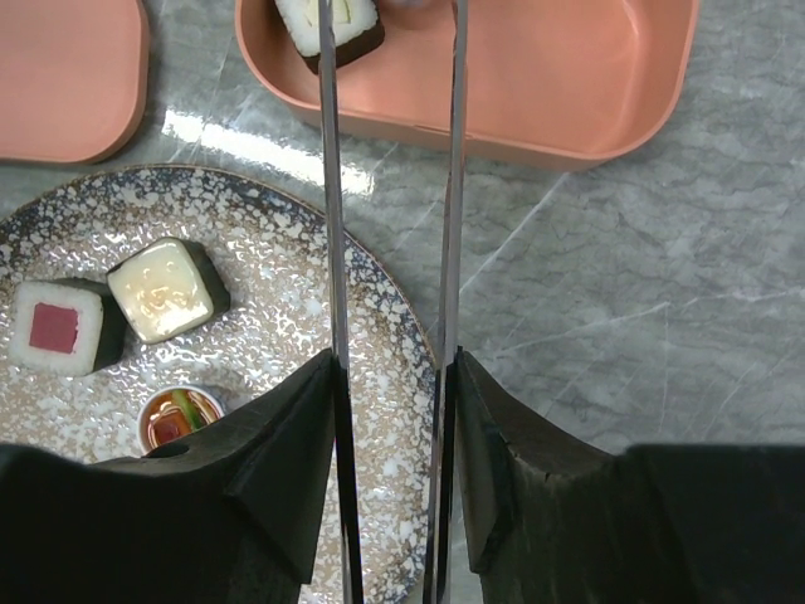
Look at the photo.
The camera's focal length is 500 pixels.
Q1. The food located at 169,290: how wide? Reply in plain English.
A1. 44 mm

Q2. How far is the food located at 169,290 from where the picture was taken? Reply in plain English.
A2. I'd estimate 225 mm.

Q3. Calculate the distance from the food located at 169,290 to the speckled plate located at 264,239. Reply in plain English.
A3. About 49 mm apart.

